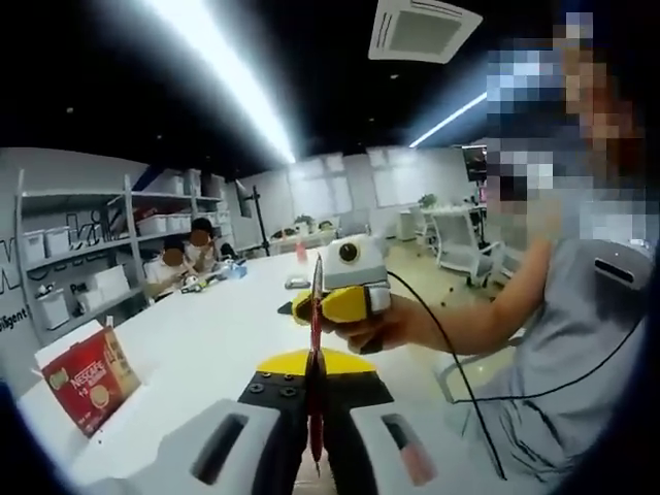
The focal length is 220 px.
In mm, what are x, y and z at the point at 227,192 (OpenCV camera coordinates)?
(-2305, -1379, 4765)

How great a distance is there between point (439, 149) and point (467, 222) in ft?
14.469

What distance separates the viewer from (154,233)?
7.198 ft

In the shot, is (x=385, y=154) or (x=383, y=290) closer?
(x=383, y=290)

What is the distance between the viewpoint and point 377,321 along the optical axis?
0.238 meters

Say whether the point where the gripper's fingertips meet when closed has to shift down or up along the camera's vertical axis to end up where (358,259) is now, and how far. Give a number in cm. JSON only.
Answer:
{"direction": "up", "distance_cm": 3.9}

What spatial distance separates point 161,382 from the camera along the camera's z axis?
1.094 ft

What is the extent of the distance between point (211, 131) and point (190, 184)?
1.019 meters

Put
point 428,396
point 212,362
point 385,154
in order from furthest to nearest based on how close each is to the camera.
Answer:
point 385,154 > point 212,362 > point 428,396

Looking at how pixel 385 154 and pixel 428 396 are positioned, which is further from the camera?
pixel 385 154

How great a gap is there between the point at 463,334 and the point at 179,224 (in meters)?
3.468

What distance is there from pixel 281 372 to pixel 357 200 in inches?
203.26

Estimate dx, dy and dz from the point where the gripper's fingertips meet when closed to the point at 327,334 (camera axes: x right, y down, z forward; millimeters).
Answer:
(13, 161, 390)

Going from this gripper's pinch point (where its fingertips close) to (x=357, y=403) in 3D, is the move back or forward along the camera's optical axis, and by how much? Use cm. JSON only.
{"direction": "back", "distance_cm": 6.3}

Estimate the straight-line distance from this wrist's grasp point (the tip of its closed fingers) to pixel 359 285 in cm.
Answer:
13.3

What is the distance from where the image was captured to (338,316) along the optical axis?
155 millimetres

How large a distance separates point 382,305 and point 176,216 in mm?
3382

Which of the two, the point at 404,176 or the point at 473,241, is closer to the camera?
the point at 473,241

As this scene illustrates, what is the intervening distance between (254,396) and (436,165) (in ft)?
19.336

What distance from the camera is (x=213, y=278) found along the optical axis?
1.242m

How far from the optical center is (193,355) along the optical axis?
462 millimetres

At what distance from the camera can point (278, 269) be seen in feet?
4.399

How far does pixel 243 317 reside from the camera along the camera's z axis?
0.696 meters

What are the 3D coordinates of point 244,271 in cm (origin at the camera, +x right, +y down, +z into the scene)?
(-51.5, 14.5, 136.6)

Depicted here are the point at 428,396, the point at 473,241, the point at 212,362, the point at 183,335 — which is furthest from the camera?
the point at 473,241

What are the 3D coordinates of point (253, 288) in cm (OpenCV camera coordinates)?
(-34.5, 19.0, 102.5)

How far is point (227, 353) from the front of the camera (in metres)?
0.473
